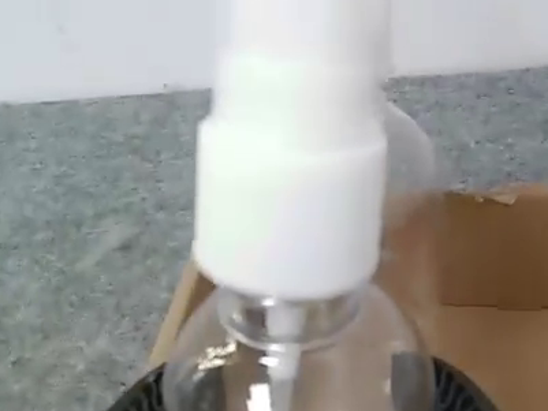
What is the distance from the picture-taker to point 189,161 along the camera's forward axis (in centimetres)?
29.2

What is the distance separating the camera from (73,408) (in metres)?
0.206

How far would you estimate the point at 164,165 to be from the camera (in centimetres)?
29.4

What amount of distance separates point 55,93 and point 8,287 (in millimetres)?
128

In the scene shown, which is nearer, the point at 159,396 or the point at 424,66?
the point at 159,396

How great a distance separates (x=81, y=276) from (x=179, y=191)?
0.184 ft

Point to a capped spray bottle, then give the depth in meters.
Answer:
(297, 378), 0.093 meters

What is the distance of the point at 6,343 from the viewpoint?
0.763ft

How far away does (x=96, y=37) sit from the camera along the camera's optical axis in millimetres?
318

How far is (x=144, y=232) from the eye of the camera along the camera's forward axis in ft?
0.863

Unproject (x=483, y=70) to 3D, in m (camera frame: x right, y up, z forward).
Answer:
(0.102, 0.066, 0.296)

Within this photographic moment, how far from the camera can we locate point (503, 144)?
0.267m

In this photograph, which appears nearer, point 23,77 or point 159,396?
point 159,396

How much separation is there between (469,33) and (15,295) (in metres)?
0.224

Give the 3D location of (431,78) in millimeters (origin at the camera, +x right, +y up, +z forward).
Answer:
(77, 62, 301)

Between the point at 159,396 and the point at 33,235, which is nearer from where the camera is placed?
the point at 159,396

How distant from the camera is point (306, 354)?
3.68 inches

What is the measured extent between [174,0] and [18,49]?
0.289ft
